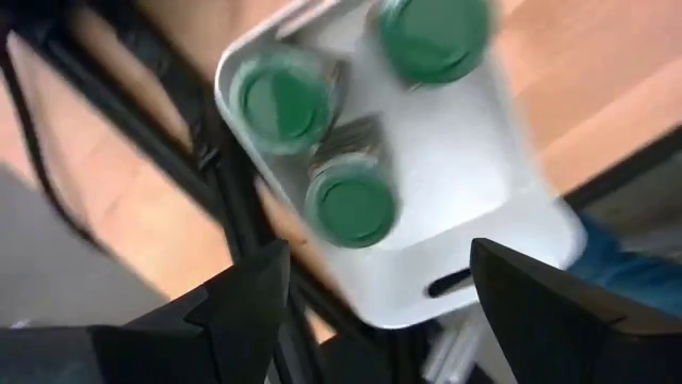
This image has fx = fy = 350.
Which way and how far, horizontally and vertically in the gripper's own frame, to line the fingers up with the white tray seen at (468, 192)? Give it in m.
The gripper should go 0.087 m right and 0.034 m down.
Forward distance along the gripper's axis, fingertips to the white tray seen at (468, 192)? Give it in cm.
15.8 cm ahead.
